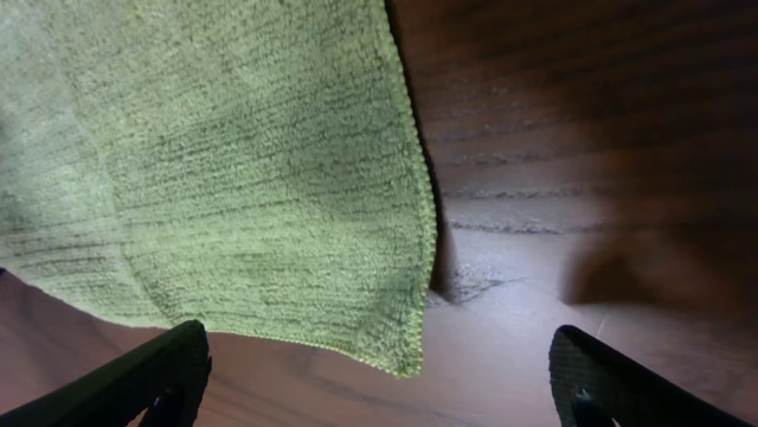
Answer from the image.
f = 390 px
The TCP must translate sideways to align with the green cloth at pixel [217, 202], by 6 cm left.
Looking down the gripper's axis, the fingertips are behind the green cloth at pixel [217, 202] by 7 cm.
From the wrist cam's viewpoint, getting the tool on the green cloth at pixel [217, 202] means going up.
